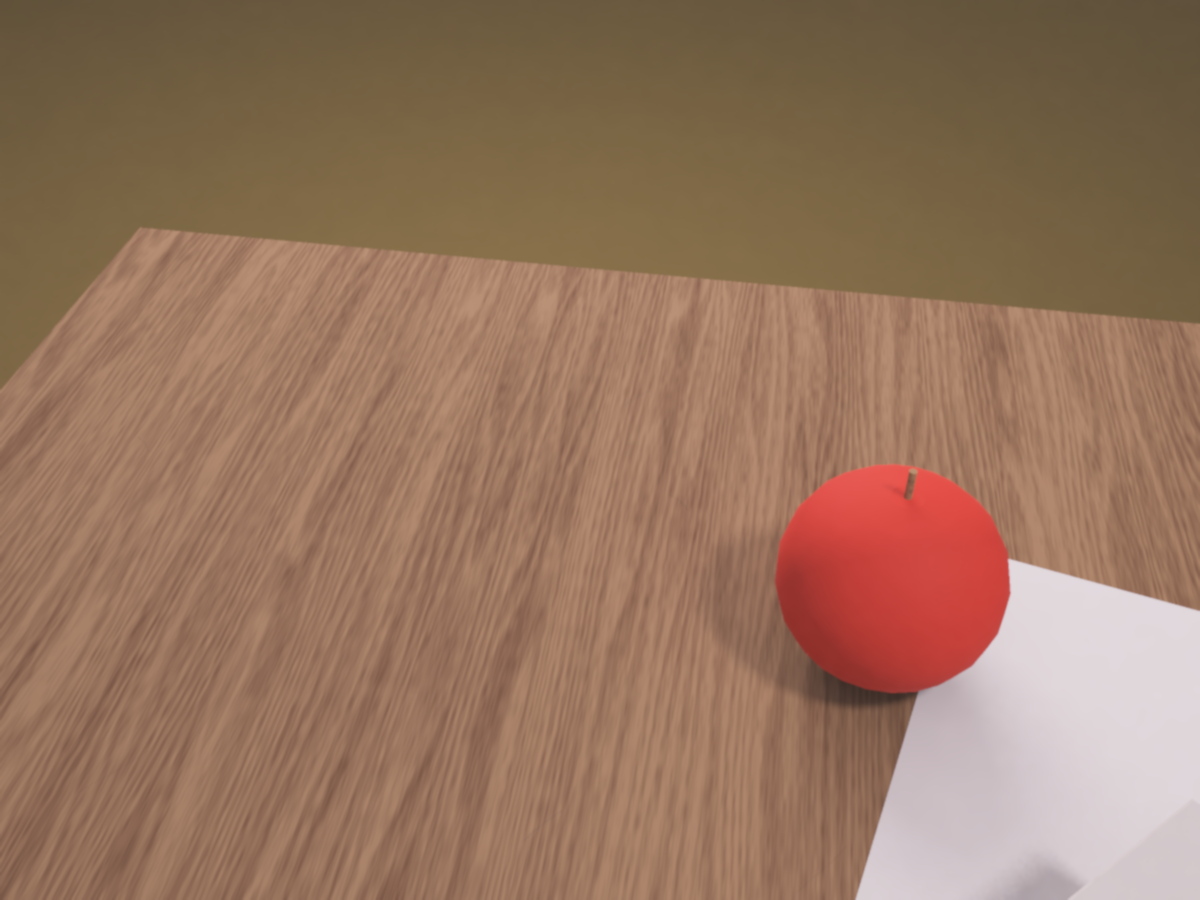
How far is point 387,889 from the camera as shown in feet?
1.199

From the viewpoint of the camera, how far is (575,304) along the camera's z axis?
0.600 meters

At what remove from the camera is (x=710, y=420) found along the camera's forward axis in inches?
21.02

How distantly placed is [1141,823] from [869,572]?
0.108m

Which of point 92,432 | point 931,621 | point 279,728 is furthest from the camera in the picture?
point 92,432

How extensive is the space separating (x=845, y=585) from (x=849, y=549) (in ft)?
0.035

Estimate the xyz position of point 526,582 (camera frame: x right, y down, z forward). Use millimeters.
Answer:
(-26, 46, 460)

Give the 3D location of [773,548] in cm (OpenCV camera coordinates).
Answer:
(6.2, 3.5, 47.5)

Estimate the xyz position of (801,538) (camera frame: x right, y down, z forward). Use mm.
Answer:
(61, 27, 403)

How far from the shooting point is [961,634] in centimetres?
38.7

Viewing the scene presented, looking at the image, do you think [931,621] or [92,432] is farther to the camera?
[92,432]

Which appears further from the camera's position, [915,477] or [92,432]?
[92,432]

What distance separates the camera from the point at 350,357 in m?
0.565

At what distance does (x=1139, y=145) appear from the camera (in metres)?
2.201

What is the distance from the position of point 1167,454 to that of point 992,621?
0.570 ft

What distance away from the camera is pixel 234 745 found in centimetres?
40.3

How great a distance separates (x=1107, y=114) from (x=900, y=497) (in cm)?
214.2

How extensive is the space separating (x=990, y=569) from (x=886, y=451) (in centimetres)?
13.5

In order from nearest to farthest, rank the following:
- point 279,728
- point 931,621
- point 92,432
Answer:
point 931,621, point 279,728, point 92,432

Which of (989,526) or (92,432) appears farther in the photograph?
(92,432)

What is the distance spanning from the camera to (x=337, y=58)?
7.991 ft

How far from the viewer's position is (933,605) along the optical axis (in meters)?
0.381

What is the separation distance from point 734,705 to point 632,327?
0.713ft
